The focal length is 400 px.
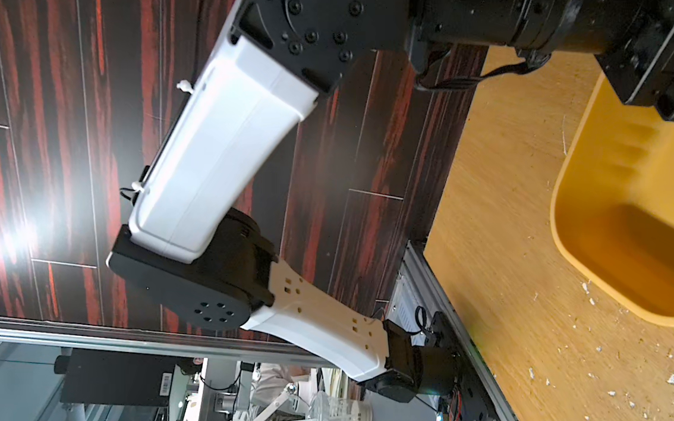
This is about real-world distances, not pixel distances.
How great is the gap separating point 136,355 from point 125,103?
0.588 meters

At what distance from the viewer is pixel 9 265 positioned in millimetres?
753

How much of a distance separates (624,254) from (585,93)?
0.597 ft

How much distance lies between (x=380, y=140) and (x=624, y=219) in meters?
0.466

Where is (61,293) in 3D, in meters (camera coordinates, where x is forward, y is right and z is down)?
(0.783, -0.544, 0.157)

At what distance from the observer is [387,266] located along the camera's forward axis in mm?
846

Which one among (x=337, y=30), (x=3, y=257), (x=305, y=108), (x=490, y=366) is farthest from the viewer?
(x=3, y=257)

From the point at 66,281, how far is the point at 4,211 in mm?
151

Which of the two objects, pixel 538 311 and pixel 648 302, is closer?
pixel 648 302

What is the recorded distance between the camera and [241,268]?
1.159 ft

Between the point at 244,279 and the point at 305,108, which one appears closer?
the point at 305,108

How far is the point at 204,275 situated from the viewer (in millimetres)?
326

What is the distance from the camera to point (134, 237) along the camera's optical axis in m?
0.305

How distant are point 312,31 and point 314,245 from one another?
2.046 ft

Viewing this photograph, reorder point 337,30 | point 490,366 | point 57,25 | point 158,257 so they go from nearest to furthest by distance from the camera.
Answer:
point 337,30 < point 158,257 < point 490,366 < point 57,25

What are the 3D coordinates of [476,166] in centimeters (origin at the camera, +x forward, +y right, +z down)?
(60.6, 21.0, -5.8)

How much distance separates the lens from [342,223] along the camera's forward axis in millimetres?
798

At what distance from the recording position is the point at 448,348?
0.550 m

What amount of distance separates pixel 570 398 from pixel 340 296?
0.551m

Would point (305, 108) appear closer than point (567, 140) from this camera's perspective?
Yes

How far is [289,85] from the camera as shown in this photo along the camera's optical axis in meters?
0.225

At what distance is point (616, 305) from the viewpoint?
327mm

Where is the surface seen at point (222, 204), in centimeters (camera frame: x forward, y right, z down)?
(28.9, -8.1, -0.2)
